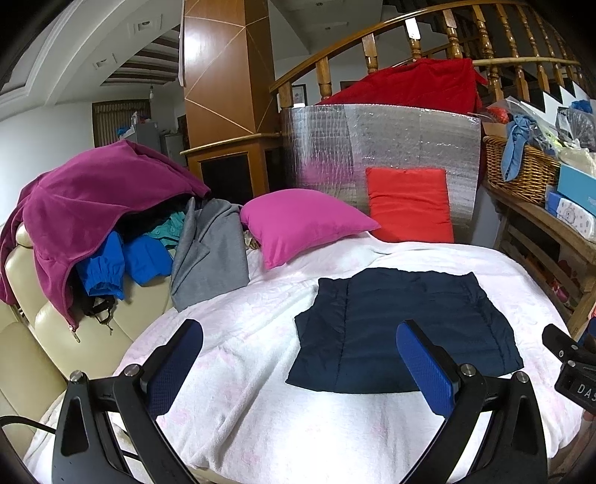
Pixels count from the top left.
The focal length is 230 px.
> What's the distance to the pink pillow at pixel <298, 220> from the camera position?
The depth is 26.3 in.
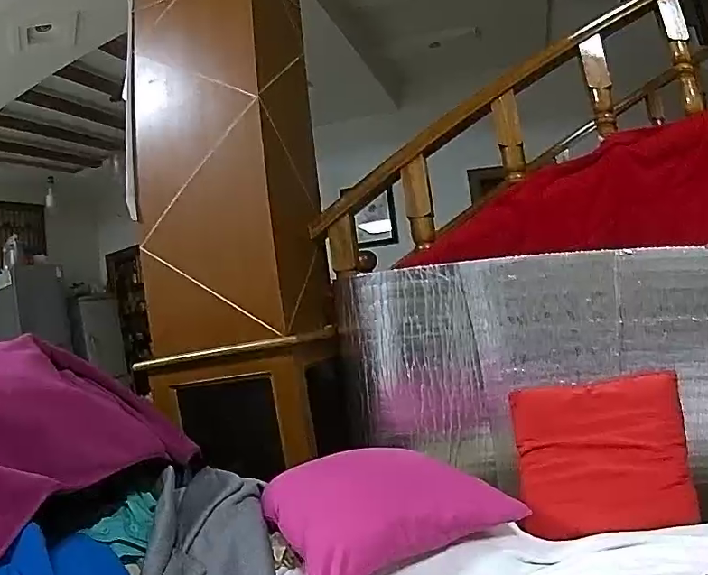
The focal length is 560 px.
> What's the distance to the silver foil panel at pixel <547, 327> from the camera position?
The depth is 50.0 in.
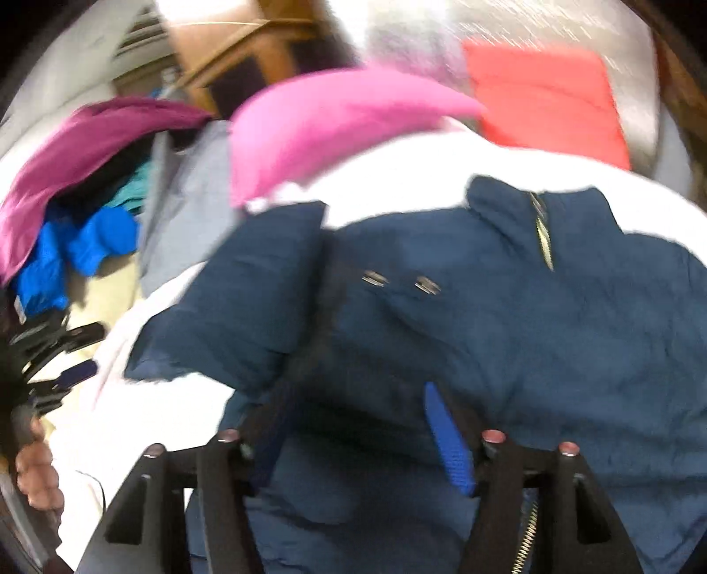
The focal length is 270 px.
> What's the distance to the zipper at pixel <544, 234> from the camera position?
The depth is 7.5 in.
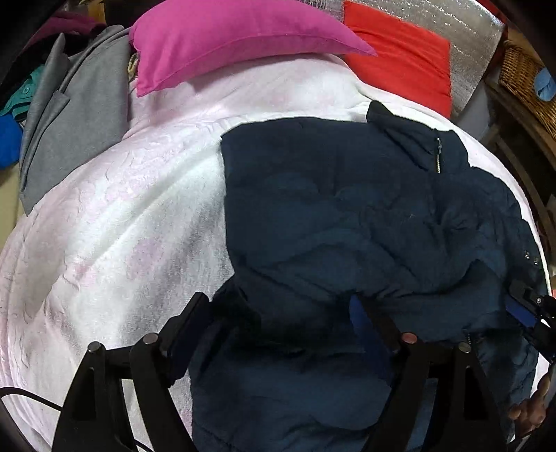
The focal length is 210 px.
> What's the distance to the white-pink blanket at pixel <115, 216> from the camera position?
The depth is 6.7 in.
